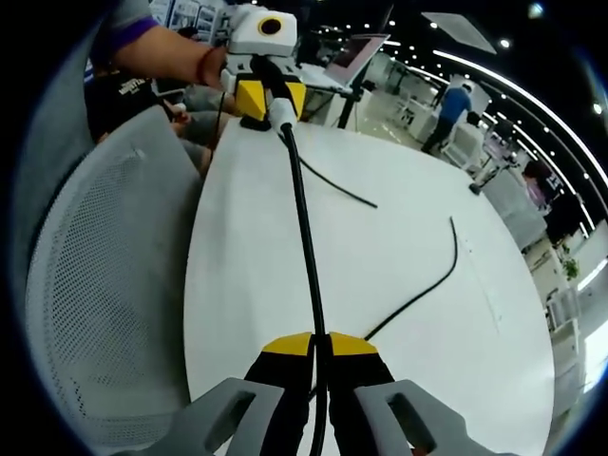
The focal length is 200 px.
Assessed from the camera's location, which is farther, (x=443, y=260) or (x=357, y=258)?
(x=443, y=260)

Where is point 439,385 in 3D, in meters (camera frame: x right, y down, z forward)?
(0.190, 0.222, 0.199)

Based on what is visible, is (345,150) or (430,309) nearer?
(430,309)

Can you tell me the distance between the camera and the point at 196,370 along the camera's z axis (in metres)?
0.155

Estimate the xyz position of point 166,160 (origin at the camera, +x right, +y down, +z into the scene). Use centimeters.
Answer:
(-23.0, -12.3, 23.6)

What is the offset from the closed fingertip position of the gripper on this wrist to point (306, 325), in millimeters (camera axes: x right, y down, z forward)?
(-13, 41, 98)

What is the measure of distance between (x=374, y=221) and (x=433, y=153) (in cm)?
354.6

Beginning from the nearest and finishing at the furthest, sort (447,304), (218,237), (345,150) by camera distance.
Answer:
(218,237) → (447,304) → (345,150)

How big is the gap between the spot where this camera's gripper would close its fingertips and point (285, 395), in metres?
0.075

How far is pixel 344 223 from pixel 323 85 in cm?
44.4

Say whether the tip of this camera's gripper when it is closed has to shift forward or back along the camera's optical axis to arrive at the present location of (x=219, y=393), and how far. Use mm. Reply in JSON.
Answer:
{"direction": "back", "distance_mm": 78}

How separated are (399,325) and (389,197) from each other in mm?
290

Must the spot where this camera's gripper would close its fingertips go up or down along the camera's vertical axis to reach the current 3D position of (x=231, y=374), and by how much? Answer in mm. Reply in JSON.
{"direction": "down", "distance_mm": 83}

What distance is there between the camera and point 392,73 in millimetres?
3801

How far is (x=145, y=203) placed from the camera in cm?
19.5

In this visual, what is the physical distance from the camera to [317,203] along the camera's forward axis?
35.3 centimetres

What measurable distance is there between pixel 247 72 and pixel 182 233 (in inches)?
9.48

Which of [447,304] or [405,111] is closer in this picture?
[447,304]

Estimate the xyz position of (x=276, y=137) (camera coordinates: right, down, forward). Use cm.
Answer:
(-9.5, -26.2, 47.0)

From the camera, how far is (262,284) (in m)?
0.241

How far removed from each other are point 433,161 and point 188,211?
92.3cm

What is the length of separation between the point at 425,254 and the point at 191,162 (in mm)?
482

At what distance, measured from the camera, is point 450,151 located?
7.090 ft

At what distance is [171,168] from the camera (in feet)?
0.820

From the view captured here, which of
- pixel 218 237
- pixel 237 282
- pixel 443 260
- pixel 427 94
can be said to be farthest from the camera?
pixel 427 94

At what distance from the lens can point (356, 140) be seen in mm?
588

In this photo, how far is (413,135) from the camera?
10.978ft
